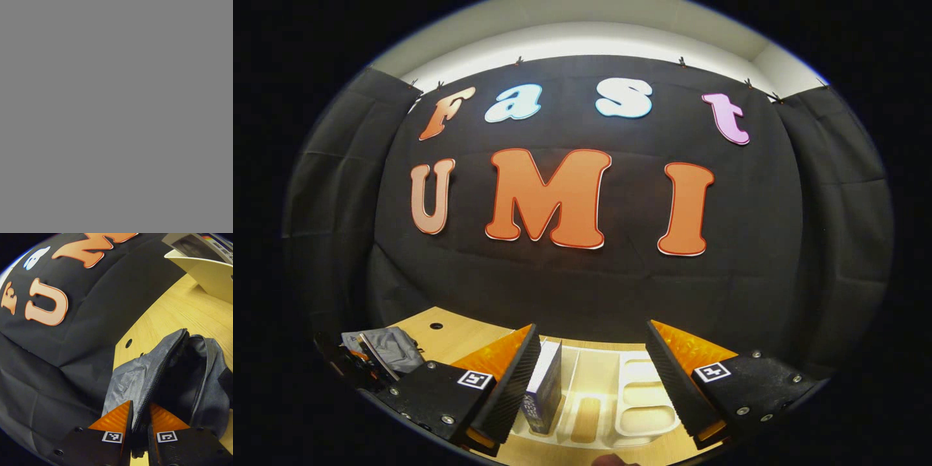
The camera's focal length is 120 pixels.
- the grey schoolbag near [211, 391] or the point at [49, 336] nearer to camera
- The grey schoolbag near [211, 391].
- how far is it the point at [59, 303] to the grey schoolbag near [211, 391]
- Approx. 74.3 cm.
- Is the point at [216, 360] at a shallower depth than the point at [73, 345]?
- Yes.
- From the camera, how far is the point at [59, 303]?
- Approx. 54.2 cm.
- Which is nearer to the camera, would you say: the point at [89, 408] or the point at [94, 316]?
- The point at [94, 316].
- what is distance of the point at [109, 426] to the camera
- Approx. 7.6 cm.
